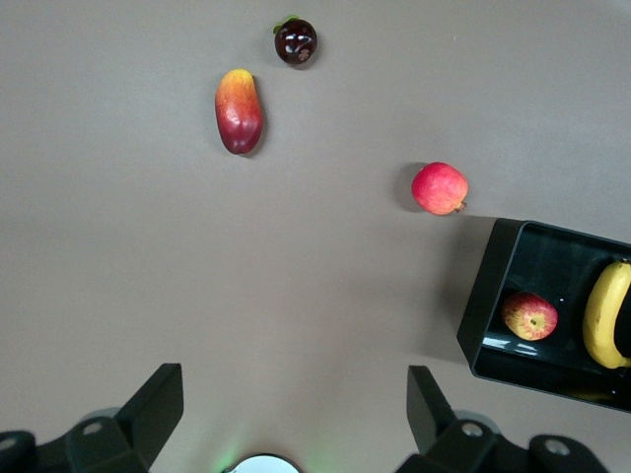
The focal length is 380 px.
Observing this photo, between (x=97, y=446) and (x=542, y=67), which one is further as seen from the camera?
(x=542, y=67)

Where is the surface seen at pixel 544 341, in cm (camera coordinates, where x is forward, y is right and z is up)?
(65.9, 39.3, -17.5)

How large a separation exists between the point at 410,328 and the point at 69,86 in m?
0.685

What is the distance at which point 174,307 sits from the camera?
0.667 metres

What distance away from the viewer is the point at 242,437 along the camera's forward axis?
714mm

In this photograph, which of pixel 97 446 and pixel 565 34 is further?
pixel 565 34

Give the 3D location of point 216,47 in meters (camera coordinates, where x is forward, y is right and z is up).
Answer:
(0.582, -0.157, 0.296)

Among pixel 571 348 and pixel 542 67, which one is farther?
pixel 571 348

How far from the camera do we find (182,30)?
57.8 cm

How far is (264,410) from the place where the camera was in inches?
27.59

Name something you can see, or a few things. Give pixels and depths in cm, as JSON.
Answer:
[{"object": "apple", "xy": [529, 315], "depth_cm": 58.4}, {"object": "banana", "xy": [606, 313], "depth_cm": 60.2}, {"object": "box", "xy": [485, 306], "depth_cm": 57.1}]

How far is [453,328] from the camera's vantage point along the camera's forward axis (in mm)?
660

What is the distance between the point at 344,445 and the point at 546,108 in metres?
0.671

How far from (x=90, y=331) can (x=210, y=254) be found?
0.270 metres

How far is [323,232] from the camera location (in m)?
0.631

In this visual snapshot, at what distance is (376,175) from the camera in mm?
610

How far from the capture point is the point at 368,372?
679 millimetres

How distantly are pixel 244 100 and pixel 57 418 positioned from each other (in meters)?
0.688
